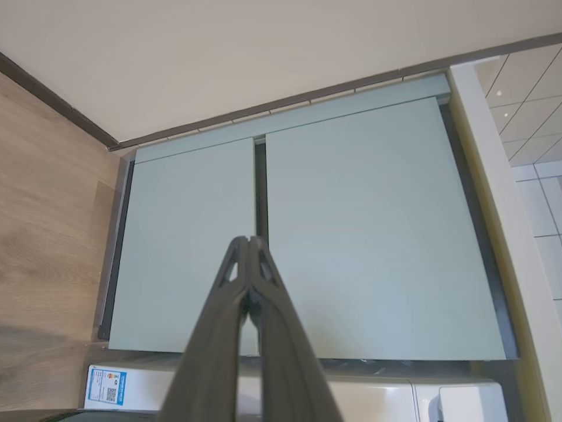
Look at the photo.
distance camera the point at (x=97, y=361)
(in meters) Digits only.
0.667

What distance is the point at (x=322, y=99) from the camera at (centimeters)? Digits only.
67.4

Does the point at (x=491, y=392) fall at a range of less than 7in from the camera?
Nope

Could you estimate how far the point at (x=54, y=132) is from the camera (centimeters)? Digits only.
66.9

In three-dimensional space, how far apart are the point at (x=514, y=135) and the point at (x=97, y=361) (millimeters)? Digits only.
1354

